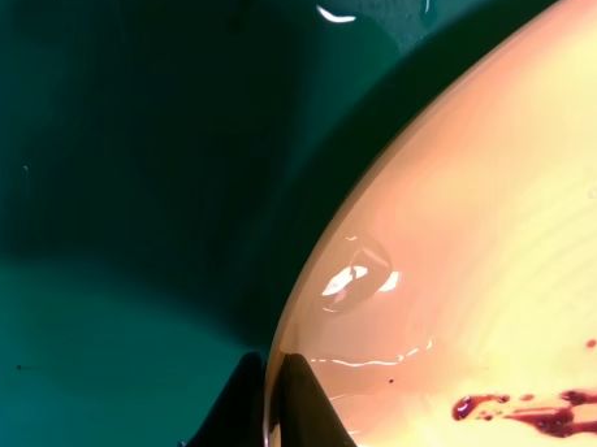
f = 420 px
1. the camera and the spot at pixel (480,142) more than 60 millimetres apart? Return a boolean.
True
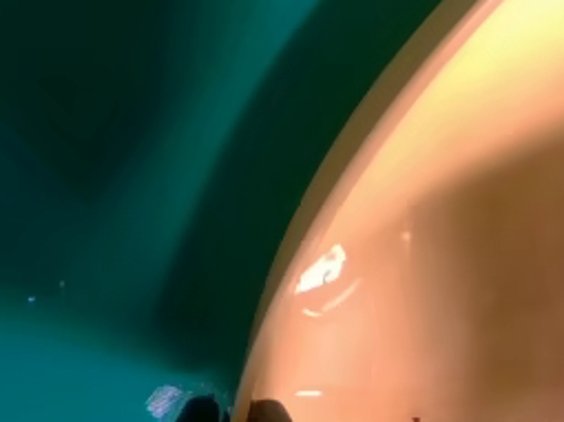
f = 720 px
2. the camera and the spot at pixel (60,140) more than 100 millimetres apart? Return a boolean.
False
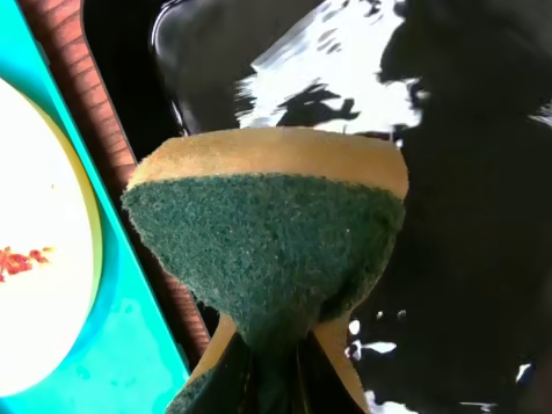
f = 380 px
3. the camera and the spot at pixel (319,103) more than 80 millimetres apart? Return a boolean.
True
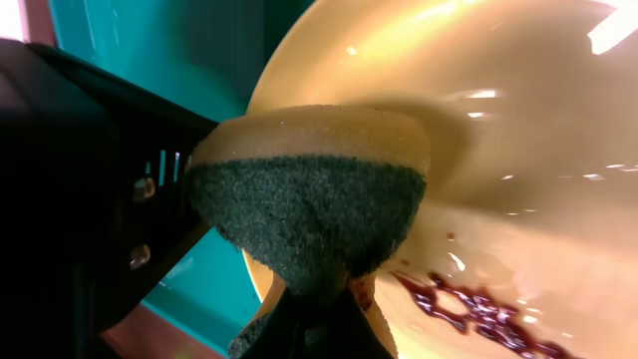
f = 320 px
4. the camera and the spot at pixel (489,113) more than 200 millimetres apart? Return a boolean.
False
